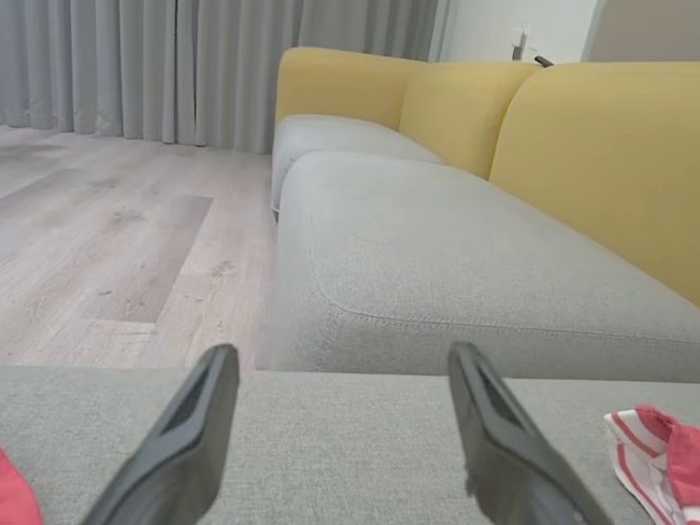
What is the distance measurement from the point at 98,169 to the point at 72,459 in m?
2.478

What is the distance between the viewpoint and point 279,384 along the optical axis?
1.152 feet

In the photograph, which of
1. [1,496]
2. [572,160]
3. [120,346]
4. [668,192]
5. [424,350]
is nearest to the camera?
[1,496]

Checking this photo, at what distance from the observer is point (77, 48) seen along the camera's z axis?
10.419ft

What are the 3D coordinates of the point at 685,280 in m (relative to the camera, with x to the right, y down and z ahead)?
(0.509, 0.027, 0.798)

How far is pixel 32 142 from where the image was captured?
9.307ft

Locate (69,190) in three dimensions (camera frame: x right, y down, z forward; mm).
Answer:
(-1093, -278, 2055)

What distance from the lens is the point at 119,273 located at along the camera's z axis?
136.8cm

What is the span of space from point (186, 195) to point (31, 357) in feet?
4.478

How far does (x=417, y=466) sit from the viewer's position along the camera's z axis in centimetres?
26.5

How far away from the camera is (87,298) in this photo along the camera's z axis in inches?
47.68

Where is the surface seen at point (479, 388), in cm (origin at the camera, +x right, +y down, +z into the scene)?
(2.2, 2.2, 8.9)

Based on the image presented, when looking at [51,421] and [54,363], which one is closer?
[51,421]

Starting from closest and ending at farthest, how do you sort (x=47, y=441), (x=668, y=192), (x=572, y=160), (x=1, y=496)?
(x=1, y=496) < (x=47, y=441) < (x=668, y=192) < (x=572, y=160)

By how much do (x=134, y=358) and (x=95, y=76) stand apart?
2.822 meters

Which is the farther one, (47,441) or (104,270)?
(104,270)

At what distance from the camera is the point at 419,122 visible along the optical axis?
2.316 meters

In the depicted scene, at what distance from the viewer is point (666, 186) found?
0.875 metres

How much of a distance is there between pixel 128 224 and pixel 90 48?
197.6cm

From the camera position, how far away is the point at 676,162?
0.863 metres

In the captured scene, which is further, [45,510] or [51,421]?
[51,421]

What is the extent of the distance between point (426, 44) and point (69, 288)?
287.2cm

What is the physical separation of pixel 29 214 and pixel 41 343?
2.941 ft
